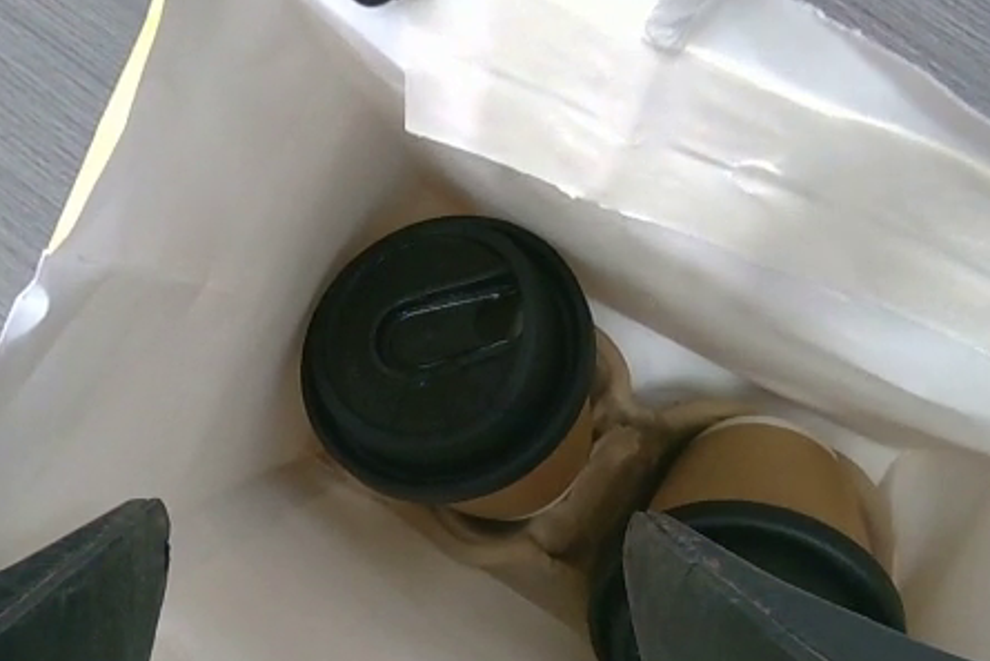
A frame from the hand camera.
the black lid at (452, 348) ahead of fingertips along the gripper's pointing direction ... 90 millimeters.
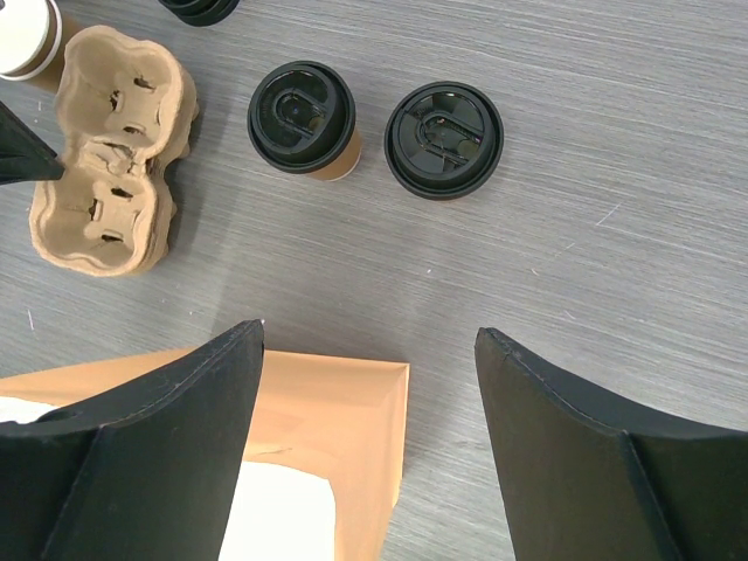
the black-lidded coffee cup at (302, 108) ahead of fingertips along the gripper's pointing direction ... 249 millimeters.
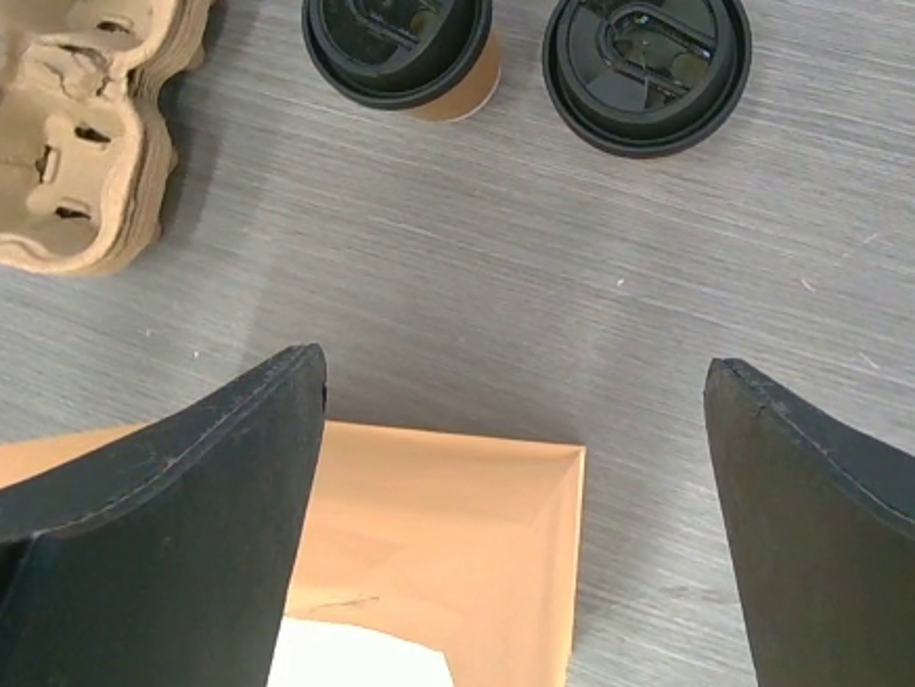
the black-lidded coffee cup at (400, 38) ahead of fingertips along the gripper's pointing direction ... 228 millimeters.
